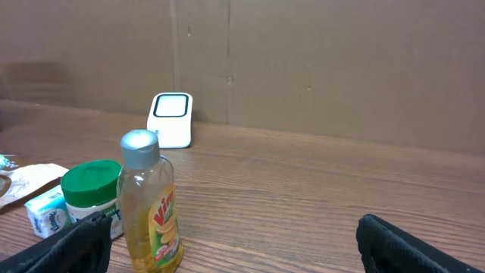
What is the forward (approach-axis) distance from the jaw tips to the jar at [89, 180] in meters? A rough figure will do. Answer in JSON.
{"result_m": 0.16}

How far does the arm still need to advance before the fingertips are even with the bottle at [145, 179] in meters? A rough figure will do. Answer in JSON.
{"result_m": 0.10}

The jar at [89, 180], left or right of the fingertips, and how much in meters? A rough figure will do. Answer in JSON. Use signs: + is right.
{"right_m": -0.17}

